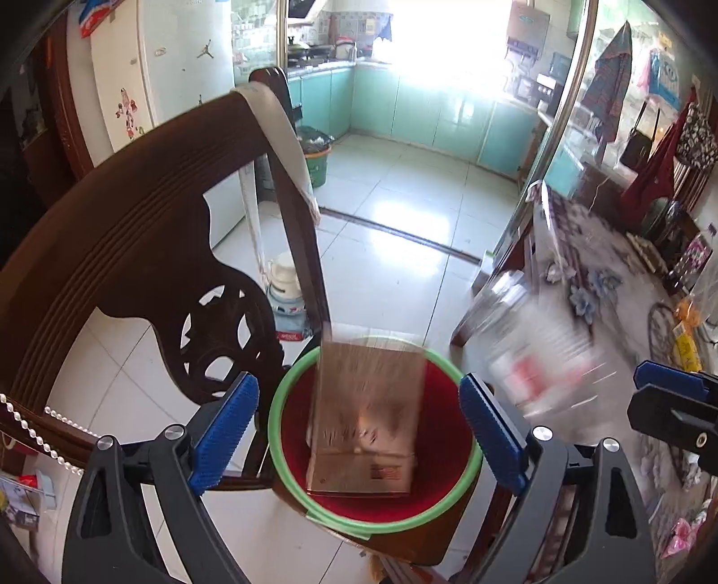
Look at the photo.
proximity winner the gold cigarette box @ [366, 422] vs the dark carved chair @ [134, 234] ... The dark carved chair
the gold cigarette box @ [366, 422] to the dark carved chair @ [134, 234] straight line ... 12 inches
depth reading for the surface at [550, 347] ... 11 inches
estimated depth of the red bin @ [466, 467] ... 10 inches
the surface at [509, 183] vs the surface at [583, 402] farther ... The surface at [509, 183]
